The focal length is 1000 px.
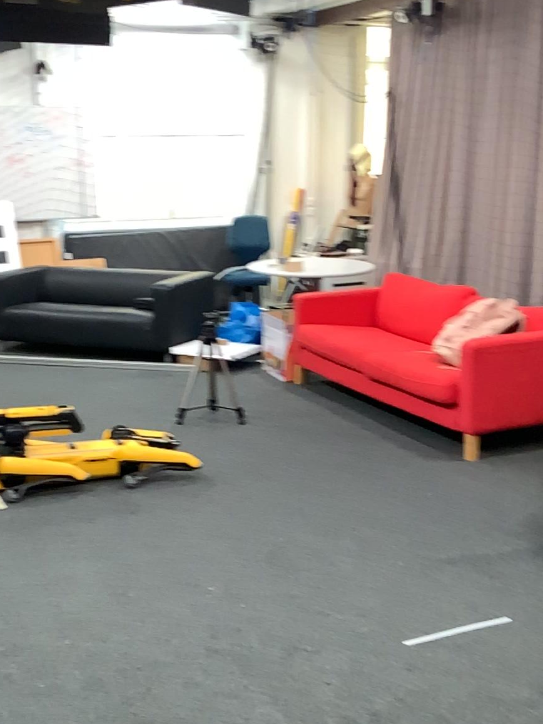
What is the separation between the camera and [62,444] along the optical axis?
488 centimetres

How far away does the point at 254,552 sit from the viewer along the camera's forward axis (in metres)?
4.11

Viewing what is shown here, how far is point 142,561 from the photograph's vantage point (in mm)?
3992

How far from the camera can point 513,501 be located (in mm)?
4747

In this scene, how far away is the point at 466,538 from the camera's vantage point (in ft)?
14.1

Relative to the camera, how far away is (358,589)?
3.78 m

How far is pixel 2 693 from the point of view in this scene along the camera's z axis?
2980 millimetres

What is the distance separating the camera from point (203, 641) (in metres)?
3.35

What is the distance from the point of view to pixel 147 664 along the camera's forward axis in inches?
125
